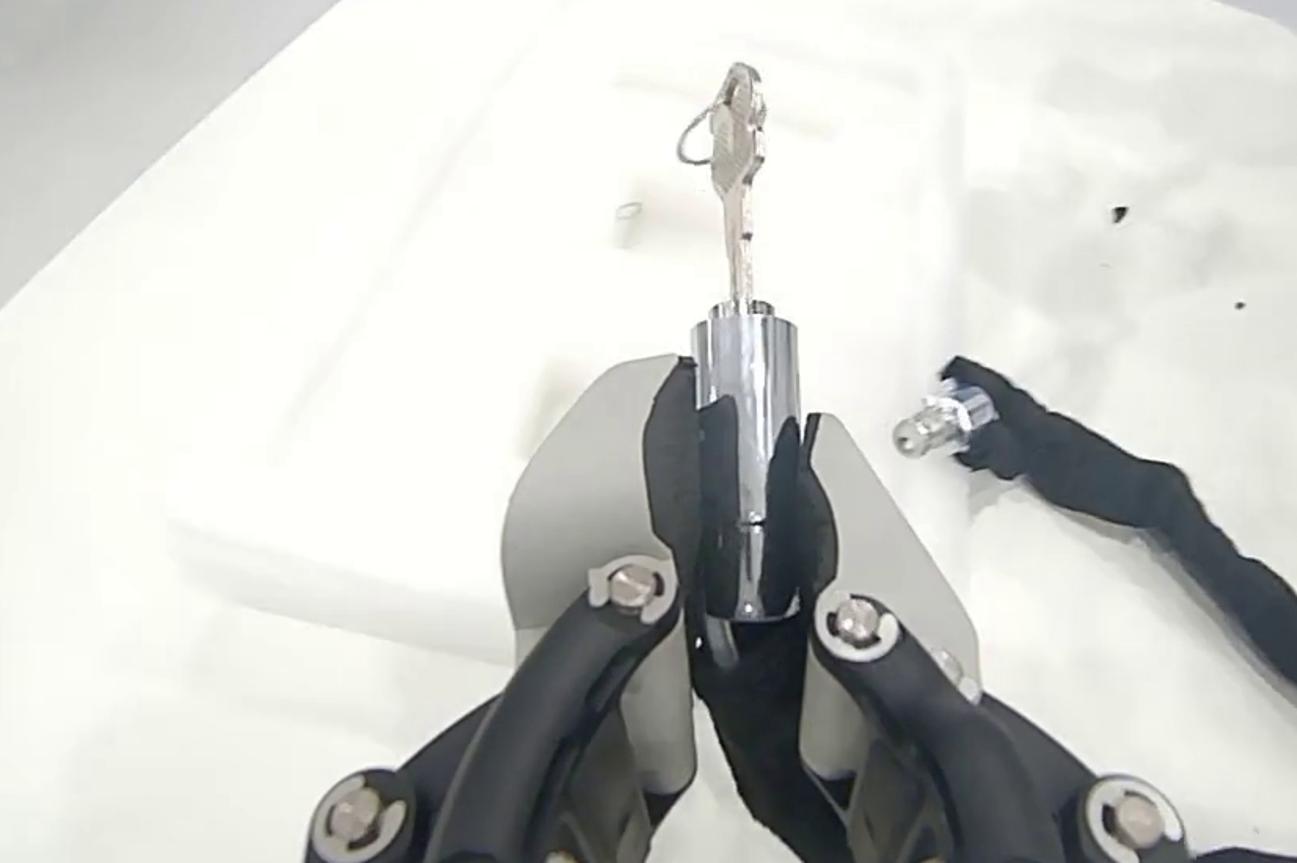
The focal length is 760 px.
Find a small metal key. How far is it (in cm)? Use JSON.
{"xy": [741, 109], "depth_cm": 12.7}
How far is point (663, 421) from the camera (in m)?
0.12
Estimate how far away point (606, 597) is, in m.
0.09
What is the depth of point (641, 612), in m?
0.09
